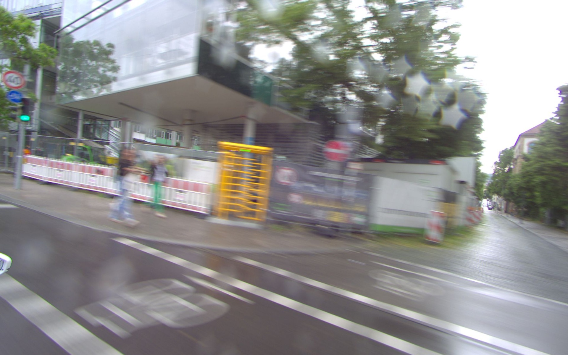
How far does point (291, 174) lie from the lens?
30.2ft

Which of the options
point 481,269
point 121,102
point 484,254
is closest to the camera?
point 481,269

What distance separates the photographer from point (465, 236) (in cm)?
1380

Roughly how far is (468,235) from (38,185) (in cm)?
1983

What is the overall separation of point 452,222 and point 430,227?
3181mm

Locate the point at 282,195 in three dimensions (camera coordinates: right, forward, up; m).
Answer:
(-0.10, 9.20, -0.31)

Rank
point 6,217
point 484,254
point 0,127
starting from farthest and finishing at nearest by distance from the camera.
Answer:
1. point 0,127
2. point 484,254
3. point 6,217

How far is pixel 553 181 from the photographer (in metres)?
28.8

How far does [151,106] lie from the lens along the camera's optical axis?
1603 centimetres

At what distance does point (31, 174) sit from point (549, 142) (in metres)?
40.7

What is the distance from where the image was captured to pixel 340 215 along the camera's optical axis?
9418 mm

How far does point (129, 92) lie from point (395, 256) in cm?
1306

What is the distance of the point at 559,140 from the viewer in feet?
90.4

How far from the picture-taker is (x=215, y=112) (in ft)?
53.2

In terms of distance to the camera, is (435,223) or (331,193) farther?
(435,223)

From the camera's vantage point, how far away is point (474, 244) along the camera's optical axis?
11856mm

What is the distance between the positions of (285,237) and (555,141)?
32.1 meters

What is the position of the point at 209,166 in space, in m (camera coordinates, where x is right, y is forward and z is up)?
(-2.39, 9.23, 0.57)

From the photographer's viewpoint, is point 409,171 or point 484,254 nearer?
point 484,254

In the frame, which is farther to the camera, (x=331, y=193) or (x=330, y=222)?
(x=330, y=222)

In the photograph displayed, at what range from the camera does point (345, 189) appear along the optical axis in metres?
9.39

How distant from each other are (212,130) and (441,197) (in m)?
16.2

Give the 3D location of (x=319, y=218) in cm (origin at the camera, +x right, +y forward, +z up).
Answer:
(116, 1001, -110)
